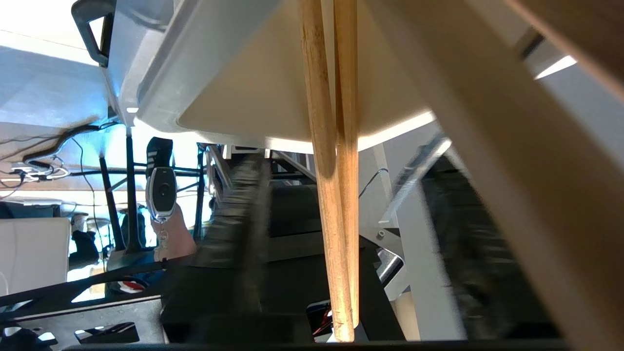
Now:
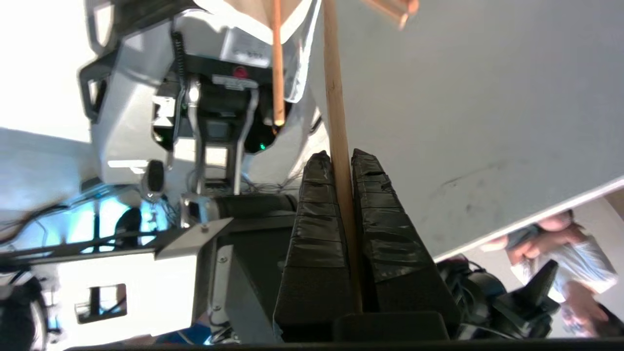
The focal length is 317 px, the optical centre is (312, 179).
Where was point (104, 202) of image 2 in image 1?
[134, 125]
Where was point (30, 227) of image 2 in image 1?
[67, 142]
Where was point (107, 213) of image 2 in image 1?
[137, 136]
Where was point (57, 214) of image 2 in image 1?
[90, 132]
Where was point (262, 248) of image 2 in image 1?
[288, 293]
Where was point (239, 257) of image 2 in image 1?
[260, 306]
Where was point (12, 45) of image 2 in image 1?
out of view
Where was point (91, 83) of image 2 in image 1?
[92, 21]
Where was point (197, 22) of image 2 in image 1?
out of view
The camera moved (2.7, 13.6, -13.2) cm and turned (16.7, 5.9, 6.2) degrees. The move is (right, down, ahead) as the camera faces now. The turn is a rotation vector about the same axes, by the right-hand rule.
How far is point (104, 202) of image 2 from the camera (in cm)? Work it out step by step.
Same point in image 1: (134, 125)
Lens distortion: small
Without the rotation = (134, 125) rotated by (-16.7, -5.9, -6.2) degrees = (88, 240)
Shift in y = 240 - 202 = 38 px
Pixels from centre = 240 - 179 = 61 px
Depth = (focal length * move down - pixels from centre * move ahead) / shift = (317 * 13.6 - 61 * (-13.2)) / 38 = (4311.2 - (-805.2)) / 38 = 5116.4 / 38 = 134.6 cm
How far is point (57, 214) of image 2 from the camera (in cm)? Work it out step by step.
Same point in image 1: (90, 132)
Lens distortion: small
Without the rotation = (90, 132) rotated by (-16.7, -5.9, -6.2) degrees = (35, 254)
Shift in y = 254 - 214 = 40 px
Pixels from centre = 254 - 179 = 75 px
Depth = (focal length * move down - pixels from centre * move ahead) / shift = (317 * 13.6 - 75 * (-13.2)) / 40 = (4311.2 - (-990)) / 40 = 5301.2 / 40 = 132.5 cm
